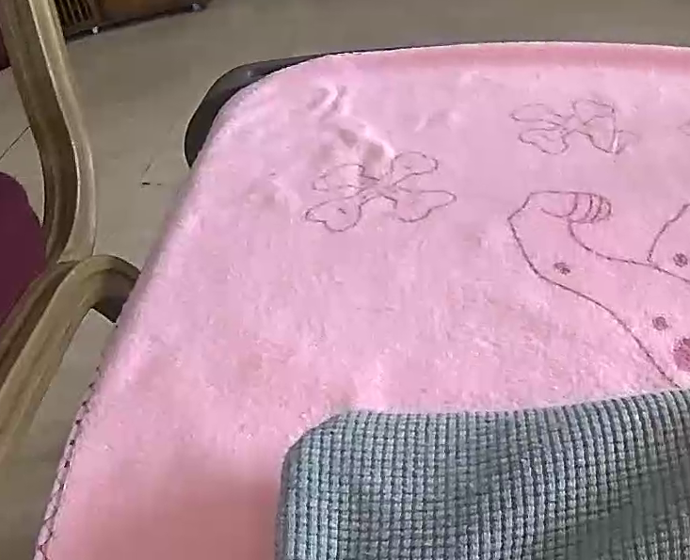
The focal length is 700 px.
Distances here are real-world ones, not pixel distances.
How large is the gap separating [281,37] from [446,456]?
165.7cm

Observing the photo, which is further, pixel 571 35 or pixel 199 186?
pixel 571 35

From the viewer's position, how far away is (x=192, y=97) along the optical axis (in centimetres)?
147.0

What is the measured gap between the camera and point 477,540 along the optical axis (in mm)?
143

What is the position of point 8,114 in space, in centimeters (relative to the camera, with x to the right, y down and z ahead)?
(-87.9, -48.6, 169.7)

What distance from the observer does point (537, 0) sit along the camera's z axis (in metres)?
1.699

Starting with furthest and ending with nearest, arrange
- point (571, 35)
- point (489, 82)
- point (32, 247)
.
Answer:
point (571, 35) → point (489, 82) → point (32, 247)

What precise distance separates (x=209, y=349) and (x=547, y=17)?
159.0 cm

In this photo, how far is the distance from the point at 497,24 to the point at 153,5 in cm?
103.5

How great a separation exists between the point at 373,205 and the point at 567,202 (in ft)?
0.284

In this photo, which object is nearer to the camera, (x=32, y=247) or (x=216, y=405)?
(x=216, y=405)

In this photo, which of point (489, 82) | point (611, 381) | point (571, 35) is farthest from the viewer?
point (571, 35)

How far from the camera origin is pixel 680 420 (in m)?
0.153

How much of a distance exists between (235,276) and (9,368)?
100mm

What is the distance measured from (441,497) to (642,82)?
13.49 inches

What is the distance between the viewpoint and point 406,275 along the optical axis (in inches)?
10.91

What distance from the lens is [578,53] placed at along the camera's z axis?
421mm

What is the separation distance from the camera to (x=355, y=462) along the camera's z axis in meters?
0.166

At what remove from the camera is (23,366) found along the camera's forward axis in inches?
10.13

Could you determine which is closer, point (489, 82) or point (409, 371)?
point (409, 371)

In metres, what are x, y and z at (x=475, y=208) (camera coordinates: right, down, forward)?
(0.057, -0.033, 0.307)

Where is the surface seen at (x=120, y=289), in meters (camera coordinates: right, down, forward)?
(-0.113, 0.001, 0.343)

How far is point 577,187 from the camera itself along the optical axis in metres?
0.313
